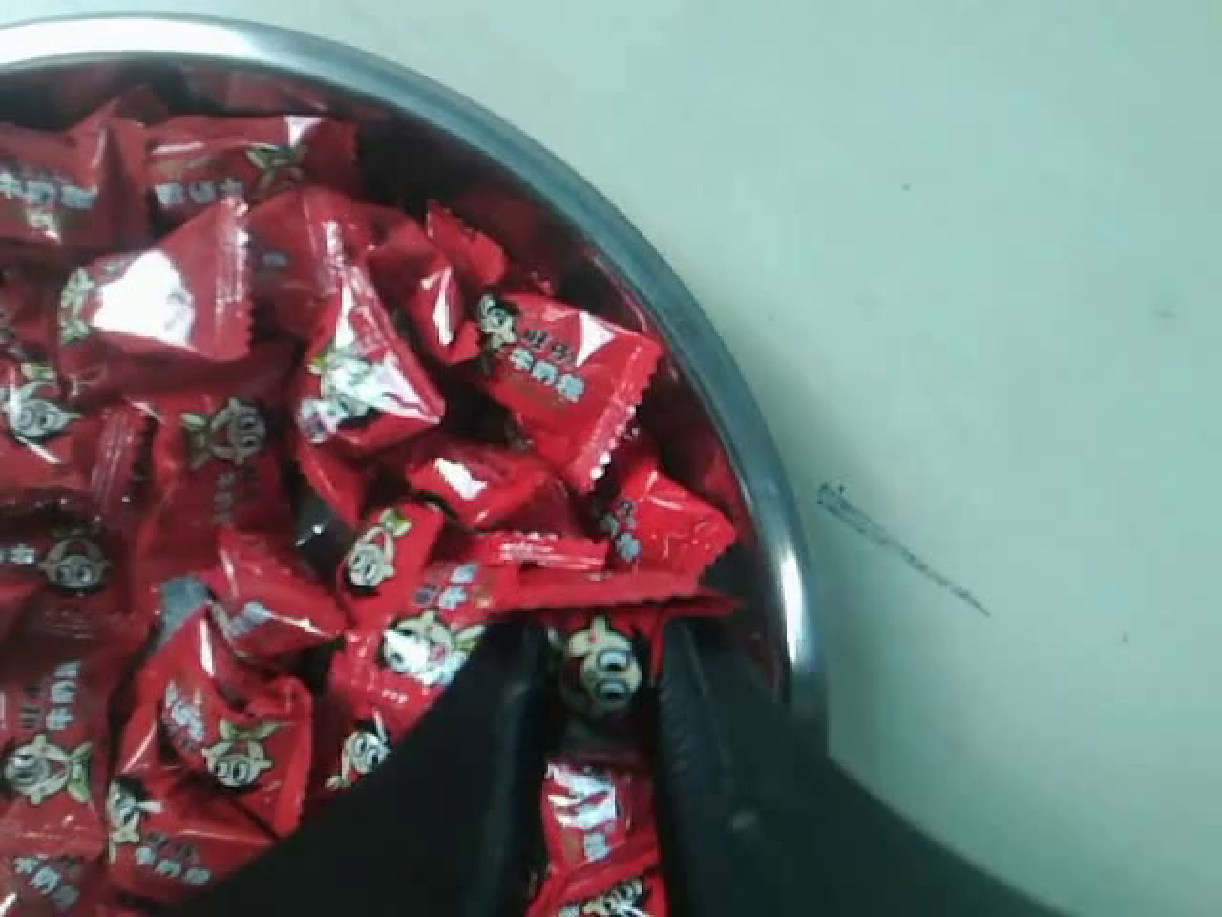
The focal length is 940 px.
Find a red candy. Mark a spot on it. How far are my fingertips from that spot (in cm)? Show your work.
Where the fingertips would meet: pixel (603, 668), depth ≈ 12.0 cm
Red candy: pixel (205, 161), depth ≈ 16.6 cm
Forward = object depth − fingertip depth = 16.6 − 12.0 = 4.6 cm
Right of the fingertips ≈ -7.0 cm
Down from the fingertips ≈ -7.7 cm
Straight-line distance = √(forward² + right² + down²) = √(4.6² + (-7.0)² + (-7.7)²) = 11.4 cm
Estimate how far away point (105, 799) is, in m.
0.17
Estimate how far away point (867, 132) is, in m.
0.20
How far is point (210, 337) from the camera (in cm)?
15.5
